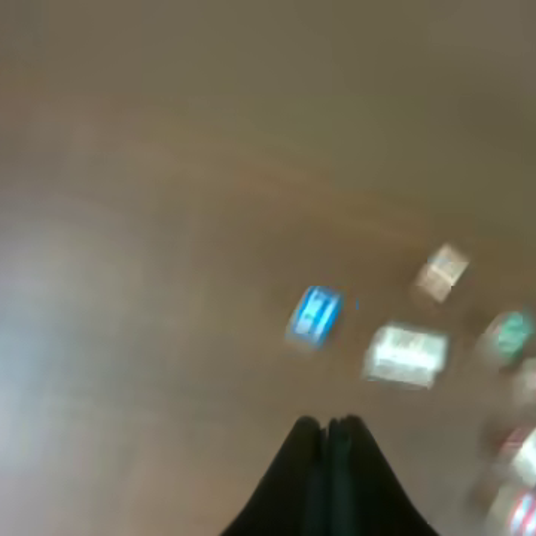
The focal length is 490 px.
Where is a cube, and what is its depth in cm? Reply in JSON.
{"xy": [407, 355], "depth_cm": 42.0}
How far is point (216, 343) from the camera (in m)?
0.411
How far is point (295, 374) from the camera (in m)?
0.420
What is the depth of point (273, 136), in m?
0.446
